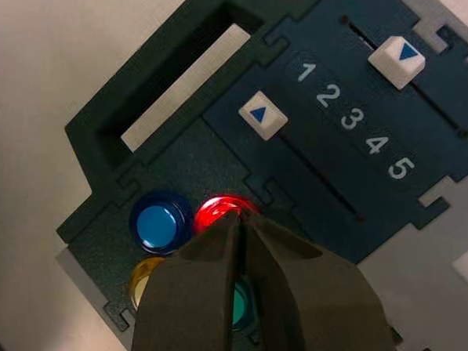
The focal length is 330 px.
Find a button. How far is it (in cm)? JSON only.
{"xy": [397, 59], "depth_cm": 13.1}
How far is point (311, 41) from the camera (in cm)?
15.0
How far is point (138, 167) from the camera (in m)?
0.17
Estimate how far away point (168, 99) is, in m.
0.26
